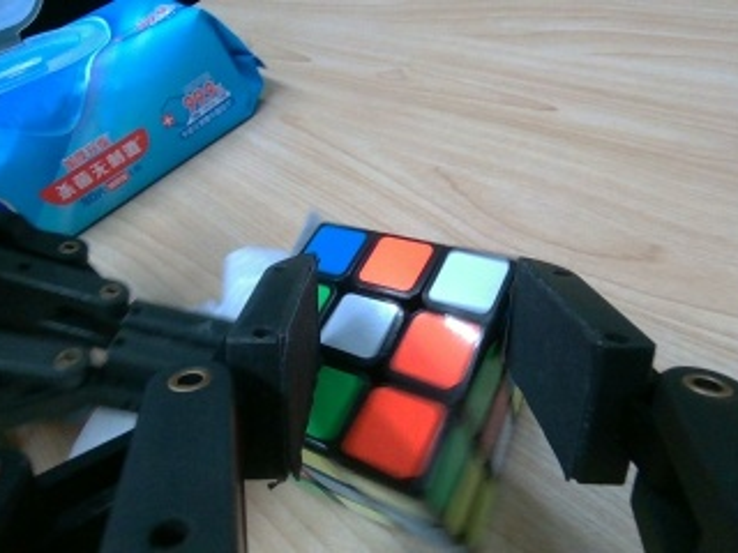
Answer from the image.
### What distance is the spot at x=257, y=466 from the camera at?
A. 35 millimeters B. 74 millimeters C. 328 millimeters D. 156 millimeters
B

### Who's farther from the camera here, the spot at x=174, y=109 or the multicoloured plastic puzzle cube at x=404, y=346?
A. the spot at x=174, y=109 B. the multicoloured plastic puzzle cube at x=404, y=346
A

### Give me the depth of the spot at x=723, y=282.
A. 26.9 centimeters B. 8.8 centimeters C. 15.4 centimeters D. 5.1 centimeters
C

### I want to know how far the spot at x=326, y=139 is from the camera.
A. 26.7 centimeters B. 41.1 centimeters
A

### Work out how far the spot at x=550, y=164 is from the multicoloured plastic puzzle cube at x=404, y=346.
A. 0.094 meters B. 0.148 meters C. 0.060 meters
B

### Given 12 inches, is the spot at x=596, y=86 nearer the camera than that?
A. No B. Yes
B

